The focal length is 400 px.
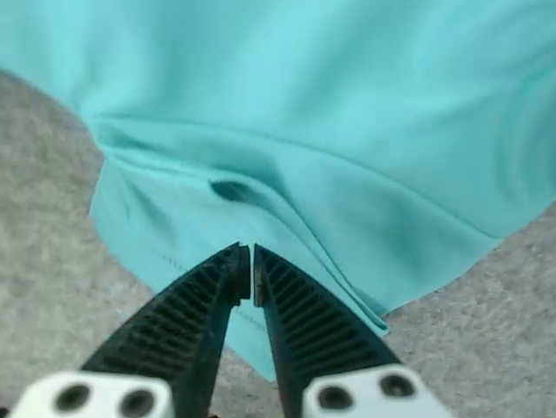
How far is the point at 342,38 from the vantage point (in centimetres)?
12.0

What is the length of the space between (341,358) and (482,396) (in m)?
0.15

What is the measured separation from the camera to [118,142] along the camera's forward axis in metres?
0.14

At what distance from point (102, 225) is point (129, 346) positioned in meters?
0.08

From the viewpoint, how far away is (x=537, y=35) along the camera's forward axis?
0.388 feet

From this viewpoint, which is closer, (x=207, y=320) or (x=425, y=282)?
(x=207, y=320)

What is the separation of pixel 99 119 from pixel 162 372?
9.0cm

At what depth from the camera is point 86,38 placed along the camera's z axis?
122 mm

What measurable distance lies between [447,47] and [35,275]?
0.18m

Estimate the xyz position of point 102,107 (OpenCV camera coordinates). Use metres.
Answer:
(-0.059, -0.034, 0.132)

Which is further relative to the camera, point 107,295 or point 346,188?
point 107,295

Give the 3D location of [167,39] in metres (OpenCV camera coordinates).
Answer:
(-0.034, -0.052, 0.123)

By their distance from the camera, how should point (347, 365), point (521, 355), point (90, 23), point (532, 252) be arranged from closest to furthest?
point (347, 365)
point (90, 23)
point (532, 252)
point (521, 355)

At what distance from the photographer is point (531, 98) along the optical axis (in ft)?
0.41

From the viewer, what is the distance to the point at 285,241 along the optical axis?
15.0 cm

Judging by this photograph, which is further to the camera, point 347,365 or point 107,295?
point 107,295

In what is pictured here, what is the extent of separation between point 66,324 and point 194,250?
0.07 meters

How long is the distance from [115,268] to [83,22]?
9.2 cm

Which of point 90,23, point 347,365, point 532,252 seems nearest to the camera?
point 347,365

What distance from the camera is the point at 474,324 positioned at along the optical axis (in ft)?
0.56

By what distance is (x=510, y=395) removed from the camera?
19.1 centimetres

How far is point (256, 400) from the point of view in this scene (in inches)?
7.80

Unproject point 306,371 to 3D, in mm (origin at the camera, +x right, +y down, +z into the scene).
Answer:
(6, 33, 83)
